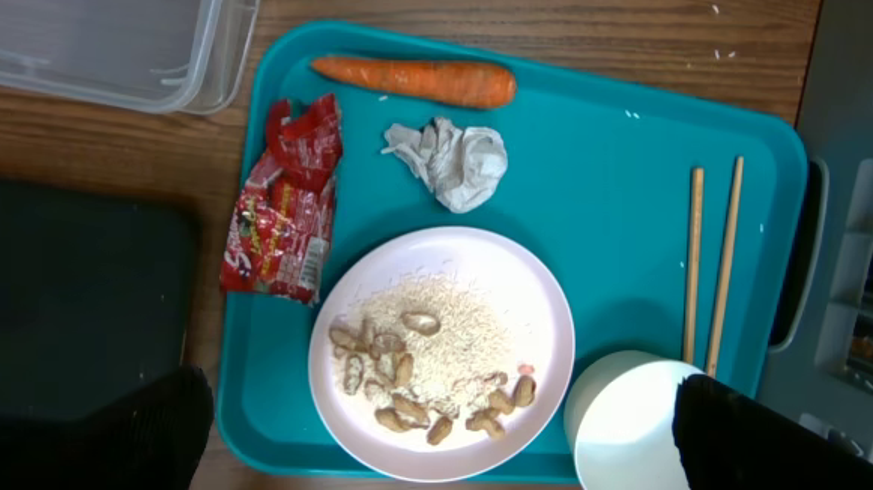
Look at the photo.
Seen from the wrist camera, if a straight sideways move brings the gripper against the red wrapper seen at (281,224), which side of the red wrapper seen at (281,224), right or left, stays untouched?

left

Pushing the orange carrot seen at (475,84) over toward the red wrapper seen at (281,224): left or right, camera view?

left

